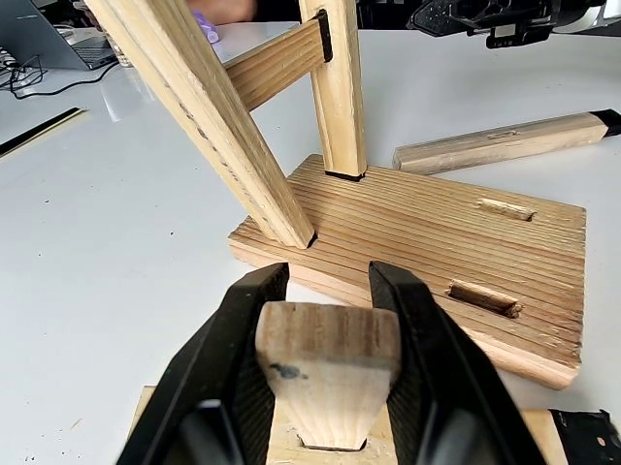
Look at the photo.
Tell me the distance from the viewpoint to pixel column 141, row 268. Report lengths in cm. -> 23.6cm
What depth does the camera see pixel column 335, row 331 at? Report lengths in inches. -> 2.4in
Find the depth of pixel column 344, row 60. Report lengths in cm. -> 20.1cm
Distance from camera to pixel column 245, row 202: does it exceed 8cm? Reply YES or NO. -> YES
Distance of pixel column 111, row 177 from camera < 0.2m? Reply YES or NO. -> NO
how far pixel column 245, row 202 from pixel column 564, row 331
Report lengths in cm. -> 18.6cm
